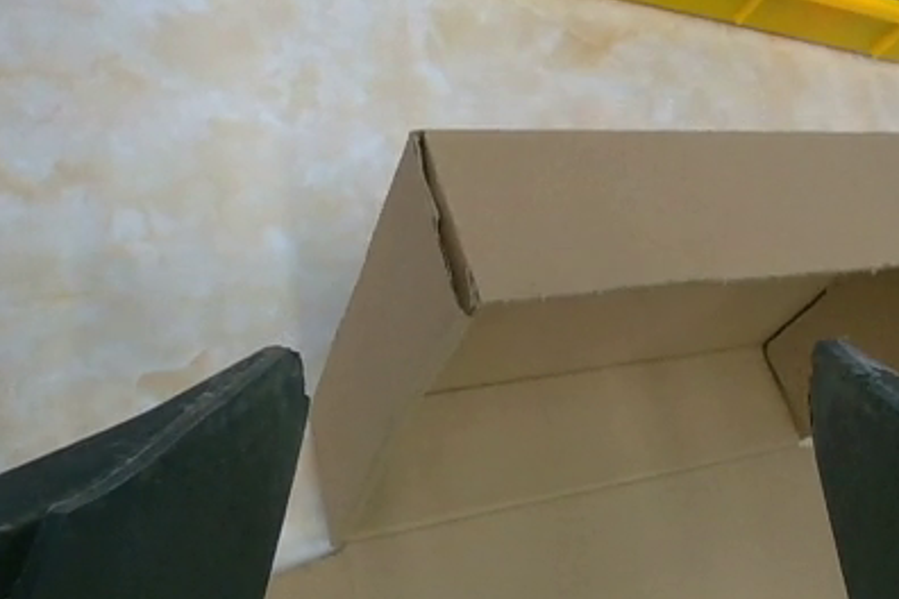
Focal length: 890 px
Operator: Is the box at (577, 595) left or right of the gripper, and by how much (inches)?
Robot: Right 0.5 in
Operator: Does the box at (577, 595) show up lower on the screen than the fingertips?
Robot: Yes
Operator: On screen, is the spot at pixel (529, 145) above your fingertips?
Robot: Yes
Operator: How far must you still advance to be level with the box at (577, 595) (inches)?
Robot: About 2.2 in
